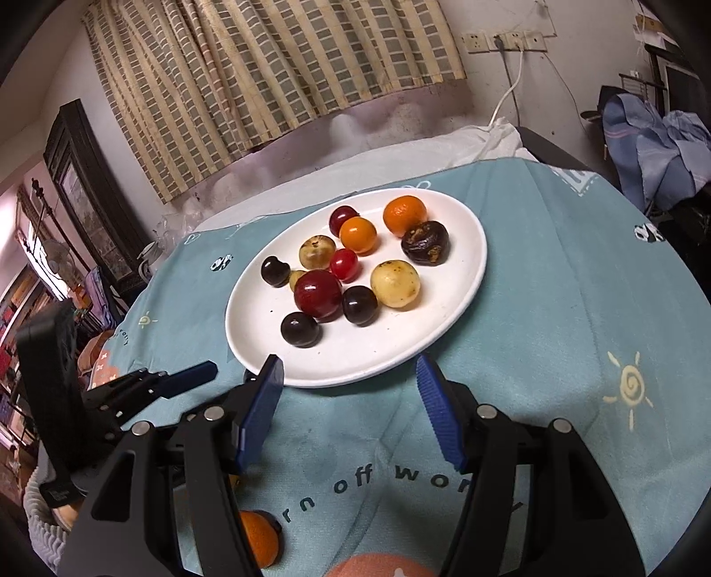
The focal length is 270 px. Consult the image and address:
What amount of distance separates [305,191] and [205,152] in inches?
32.01

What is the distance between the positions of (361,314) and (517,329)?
0.377 feet

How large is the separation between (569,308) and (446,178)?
241mm

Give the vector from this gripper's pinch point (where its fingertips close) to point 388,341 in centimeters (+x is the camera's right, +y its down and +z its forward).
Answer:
(2.6, 0.1, 6.9)

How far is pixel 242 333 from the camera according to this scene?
0.240m

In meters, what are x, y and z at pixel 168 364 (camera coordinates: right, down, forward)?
(-0.241, 0.098, 0.291)

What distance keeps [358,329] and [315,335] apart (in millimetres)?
35

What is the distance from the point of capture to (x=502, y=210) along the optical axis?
231mm

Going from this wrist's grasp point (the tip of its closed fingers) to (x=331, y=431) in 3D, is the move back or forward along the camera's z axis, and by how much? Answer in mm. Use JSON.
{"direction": "forward", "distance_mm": 37}

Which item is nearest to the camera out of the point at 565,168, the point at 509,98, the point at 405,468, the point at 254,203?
the point at 405,468

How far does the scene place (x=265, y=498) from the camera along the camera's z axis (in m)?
0.141

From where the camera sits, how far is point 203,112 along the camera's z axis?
0.769 m

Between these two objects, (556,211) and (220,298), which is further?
(220,298)

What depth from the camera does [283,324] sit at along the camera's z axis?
220 millimetres

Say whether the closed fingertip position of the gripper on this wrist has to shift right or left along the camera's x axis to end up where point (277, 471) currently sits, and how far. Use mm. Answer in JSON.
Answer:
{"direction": "left", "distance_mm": 54}

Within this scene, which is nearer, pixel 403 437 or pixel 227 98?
pixel 403 437

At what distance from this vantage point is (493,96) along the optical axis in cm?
71.5

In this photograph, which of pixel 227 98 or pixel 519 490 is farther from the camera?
pixel 227 98

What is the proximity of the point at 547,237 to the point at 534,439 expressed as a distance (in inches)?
7.12

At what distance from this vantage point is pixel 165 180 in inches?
41.28

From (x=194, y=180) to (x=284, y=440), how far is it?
4.125ft

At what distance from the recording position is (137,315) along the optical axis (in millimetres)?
445

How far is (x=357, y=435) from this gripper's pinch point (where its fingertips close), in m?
0.062

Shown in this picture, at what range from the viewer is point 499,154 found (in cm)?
30.9

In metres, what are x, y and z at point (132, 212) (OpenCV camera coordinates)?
(-1.381, -0.490, 1.250)

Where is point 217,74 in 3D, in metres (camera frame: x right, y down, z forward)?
(-0.468, -0.748, 0.636)

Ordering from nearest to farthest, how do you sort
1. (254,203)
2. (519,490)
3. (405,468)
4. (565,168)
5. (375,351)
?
(519,490) < (405,468) < (375,351) < (565,168) < (254,203)
